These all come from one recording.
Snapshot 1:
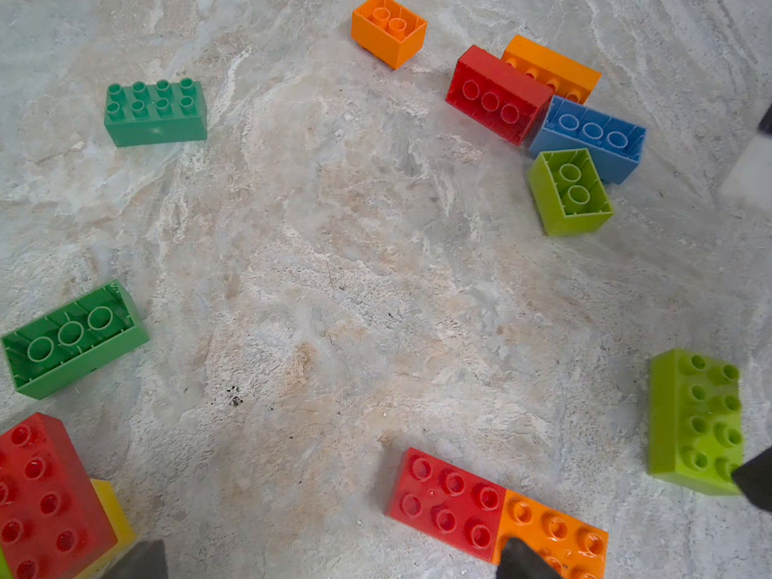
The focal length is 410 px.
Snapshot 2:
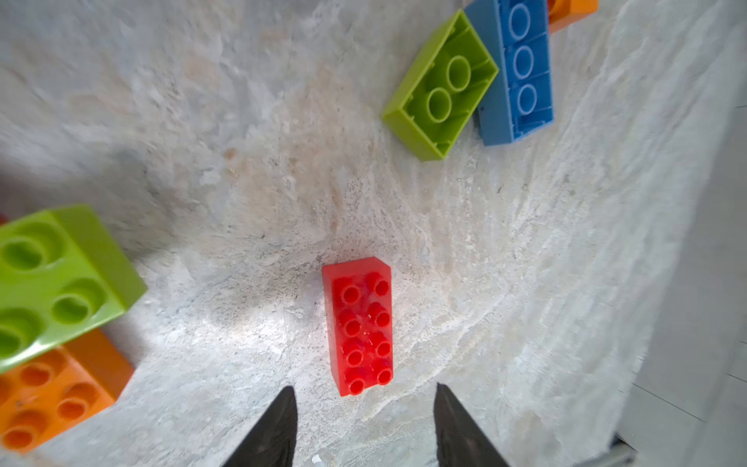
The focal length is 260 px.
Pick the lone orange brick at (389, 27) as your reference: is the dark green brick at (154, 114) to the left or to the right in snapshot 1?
left
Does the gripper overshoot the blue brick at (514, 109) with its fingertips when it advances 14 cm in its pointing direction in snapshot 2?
yes
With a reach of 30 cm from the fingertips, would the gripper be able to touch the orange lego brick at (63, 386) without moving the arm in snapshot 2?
yes
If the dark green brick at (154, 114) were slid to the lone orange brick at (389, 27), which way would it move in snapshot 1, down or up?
up
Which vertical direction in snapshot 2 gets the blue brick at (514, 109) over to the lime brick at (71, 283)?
down
